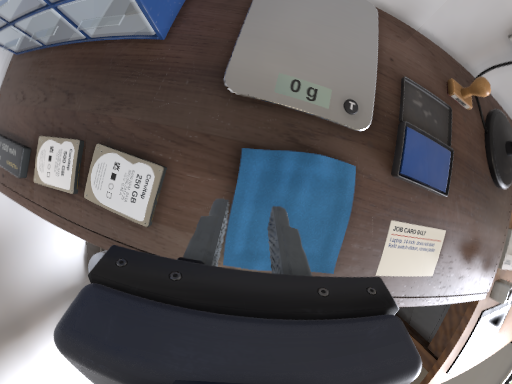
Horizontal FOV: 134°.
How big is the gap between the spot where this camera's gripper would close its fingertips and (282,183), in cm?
7.7

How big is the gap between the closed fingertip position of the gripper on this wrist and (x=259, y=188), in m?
0.069

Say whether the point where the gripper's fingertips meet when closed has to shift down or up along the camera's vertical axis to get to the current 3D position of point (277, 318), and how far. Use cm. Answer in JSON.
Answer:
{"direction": "down", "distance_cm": 2.1}

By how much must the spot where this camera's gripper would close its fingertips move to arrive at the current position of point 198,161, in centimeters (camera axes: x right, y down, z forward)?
(-5.6, -4.9, 6.4)

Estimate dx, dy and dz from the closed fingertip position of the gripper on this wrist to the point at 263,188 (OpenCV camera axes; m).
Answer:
(0.013, -0.020, 0.065)

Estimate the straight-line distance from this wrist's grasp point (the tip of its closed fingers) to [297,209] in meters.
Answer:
0.084

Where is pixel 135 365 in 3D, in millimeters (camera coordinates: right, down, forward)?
(-28, 40, 34)

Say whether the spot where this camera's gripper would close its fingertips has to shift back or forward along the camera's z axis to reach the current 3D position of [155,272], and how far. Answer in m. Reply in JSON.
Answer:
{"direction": "back", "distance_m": 0.098}

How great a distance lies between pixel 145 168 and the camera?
21.5 cm

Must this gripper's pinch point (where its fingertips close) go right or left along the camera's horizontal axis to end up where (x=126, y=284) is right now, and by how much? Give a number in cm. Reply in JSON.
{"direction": "left", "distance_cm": 3.5}

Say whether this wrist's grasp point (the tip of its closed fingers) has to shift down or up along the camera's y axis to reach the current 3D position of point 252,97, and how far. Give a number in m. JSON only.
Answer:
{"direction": "up", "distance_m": 0.112}

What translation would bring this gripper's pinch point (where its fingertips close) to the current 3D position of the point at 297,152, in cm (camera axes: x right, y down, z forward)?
(4.9, -5.8, 6.3)

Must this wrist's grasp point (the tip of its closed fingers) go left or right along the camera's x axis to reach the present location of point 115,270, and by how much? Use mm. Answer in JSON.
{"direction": "left", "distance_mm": 42}

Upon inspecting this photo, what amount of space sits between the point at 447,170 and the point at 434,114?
0.084m

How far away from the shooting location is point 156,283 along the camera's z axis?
60 millimetres

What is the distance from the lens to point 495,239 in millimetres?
262

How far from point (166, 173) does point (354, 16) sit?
313 mm

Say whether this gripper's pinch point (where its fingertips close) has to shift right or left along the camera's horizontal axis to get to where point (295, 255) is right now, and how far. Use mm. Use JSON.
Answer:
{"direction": "right", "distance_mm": 25}

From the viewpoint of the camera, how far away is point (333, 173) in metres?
0.230

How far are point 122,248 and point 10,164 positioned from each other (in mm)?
370
